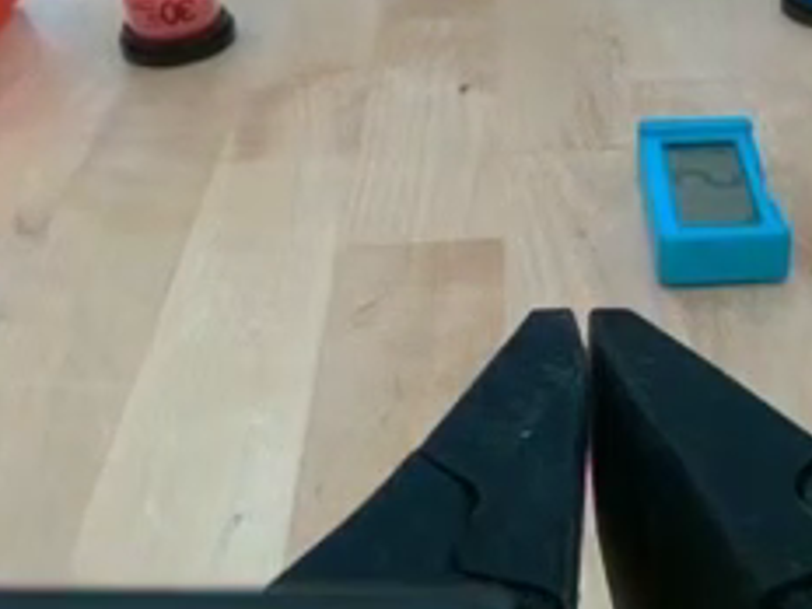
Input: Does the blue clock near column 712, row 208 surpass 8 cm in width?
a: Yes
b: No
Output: b
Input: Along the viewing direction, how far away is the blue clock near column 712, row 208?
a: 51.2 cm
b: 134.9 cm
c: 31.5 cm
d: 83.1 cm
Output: c
